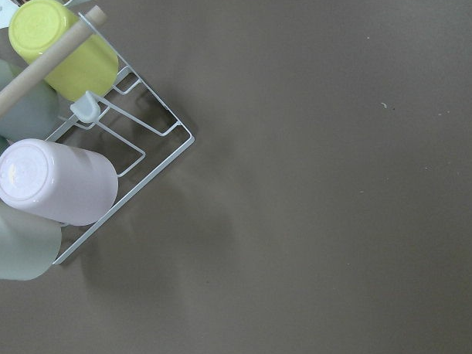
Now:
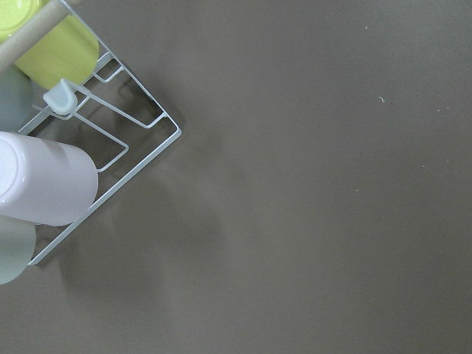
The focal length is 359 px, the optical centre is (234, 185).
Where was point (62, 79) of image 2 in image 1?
[87, 92]
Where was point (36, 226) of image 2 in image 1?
[62, 228]
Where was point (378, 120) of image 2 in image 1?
[380, 125]
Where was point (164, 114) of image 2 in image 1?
[178, 122]
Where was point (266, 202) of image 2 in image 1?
[274, 203]
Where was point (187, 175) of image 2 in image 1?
[199, 179]
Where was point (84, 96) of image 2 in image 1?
[105, 106]
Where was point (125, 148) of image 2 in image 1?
[142, 154]
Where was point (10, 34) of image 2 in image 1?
[41, 52]
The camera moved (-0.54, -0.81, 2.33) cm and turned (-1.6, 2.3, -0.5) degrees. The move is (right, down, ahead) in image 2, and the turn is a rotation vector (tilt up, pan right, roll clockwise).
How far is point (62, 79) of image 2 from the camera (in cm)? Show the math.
Match in image 1: (87, 92)
Lens distortion: small
With the camera's turn undone = (87, 92) rotated by (1.6, -2.3, 0.5) degrees = (70, 78)
Parallax in x = 70 − 62 = 8 px, too small to triangulate
Depth by eye ≈ 26.0 cm
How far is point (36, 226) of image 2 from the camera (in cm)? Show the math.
Match in image 1: (62, 228)
Lens distortion: small
With the camera's turn undone = (62, 228) rotated by (1.6, -2.3, 0.5) degrees = (44, 217)
Parallax in y = 217 − 226 = -9 px, too small to triangulate
Depth by eye ≈ 40.9 cm
